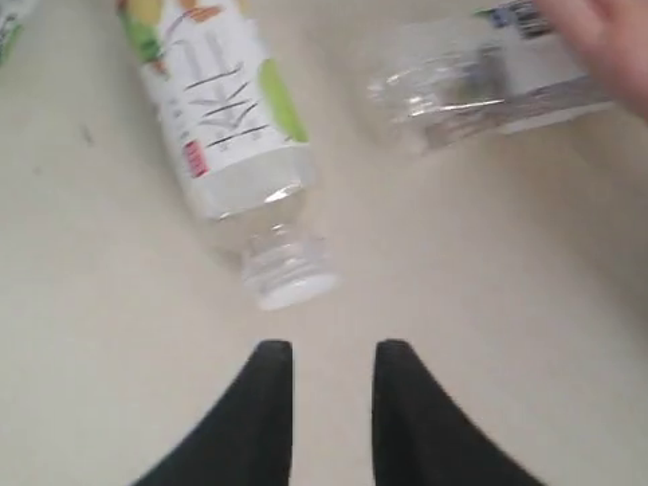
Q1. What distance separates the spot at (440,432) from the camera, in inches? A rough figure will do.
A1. 3 inches

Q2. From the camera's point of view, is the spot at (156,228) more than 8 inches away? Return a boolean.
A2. true

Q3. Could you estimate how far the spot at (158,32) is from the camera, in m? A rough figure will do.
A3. 0.30 metres

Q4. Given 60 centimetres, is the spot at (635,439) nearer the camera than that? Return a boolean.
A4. true

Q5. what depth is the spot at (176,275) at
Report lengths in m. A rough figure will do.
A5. 0.33 metres

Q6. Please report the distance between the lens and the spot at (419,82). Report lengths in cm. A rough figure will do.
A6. 29 centimetres

